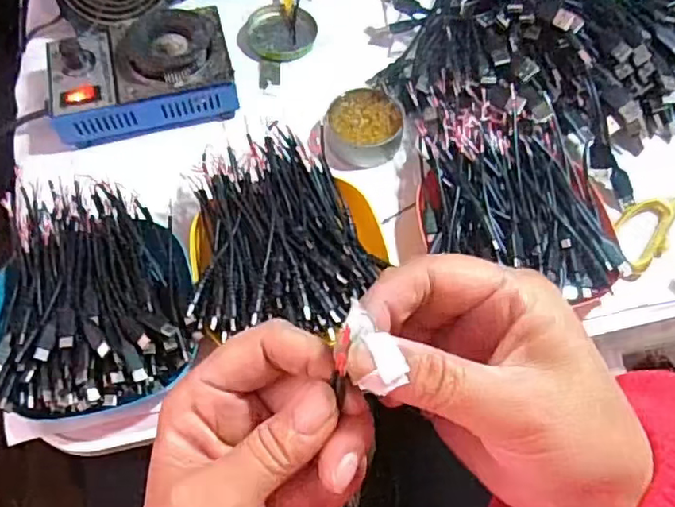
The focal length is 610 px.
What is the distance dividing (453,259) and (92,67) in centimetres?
41.0

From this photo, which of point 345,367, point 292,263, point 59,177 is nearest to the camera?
point 345,367

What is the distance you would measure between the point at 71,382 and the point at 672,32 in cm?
51.9

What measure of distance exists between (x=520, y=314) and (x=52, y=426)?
1.103ft

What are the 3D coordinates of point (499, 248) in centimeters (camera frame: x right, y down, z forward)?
(11.0, -0.3, 41.5)

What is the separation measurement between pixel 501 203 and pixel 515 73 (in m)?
0.107

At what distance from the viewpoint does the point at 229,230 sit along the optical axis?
0.429 meters

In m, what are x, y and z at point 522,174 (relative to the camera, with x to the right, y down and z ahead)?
(0.136, -0.058, 0.450)

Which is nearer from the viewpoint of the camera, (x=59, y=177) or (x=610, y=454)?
(x=610, y=454)

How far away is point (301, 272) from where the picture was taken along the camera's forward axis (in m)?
0.405

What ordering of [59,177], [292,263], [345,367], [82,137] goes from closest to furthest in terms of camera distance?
[345,367], [292,263], [59,177], [82,137]

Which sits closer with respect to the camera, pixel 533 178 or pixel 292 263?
pixel 292 263

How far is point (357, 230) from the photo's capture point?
451 millimetres

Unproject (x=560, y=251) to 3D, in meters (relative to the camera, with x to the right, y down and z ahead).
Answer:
(0.154, -0.001, 0.422)

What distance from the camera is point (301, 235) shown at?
1.376 ft

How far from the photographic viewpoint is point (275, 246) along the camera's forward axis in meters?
0.411

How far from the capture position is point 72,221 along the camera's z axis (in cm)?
43.3

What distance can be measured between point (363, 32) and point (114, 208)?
0.295 metres

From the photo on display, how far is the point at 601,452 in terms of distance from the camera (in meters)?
0.206

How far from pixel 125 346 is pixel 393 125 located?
0.276m

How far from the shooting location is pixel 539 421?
7.81 inches

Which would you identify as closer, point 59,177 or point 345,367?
point 345,367

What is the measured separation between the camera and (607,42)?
1.619 ft
